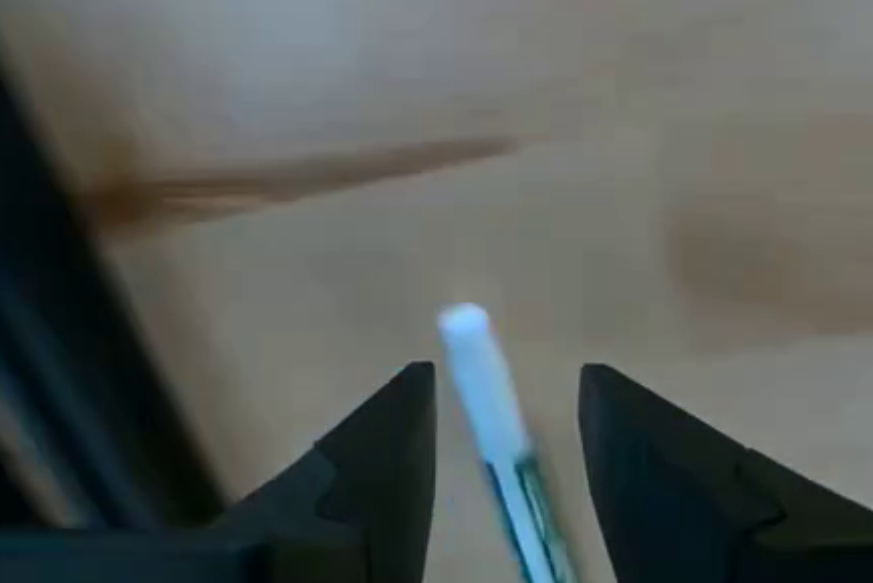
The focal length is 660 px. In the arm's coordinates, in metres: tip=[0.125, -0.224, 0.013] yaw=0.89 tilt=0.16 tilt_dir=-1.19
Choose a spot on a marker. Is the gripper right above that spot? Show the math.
Marker: pixel (478, 366)
Where the gripper would land: (519, 334)
Offset right in the image ≈ -0.007 m
Offset up in the image ≈ -0.008 m
Image right, in the arm's axes = (cos(yaw), sin(yaw)) = (cos(0.89), sin(0.89)) = (0.629, 0.777)
Image up, in the arm's axes = (-sin(yaw), cos(yaw)) = (-0.777, 0.629)
Move = offset right × image right + offset up × image up = -0.007 × (0.629, 0.777) + (-0.008) × (-0.777, 0.629) = (0.002, -0.010) m
Target = tip + move = (0.125, -0.224) + (0.002, -0.010) = (0.127, -0.234) m
Distance to move = √(0.002² + (-0.010)²) = 0.010 m
Lined up (within 0.02 m)? 0.010 < 0.02, so yes
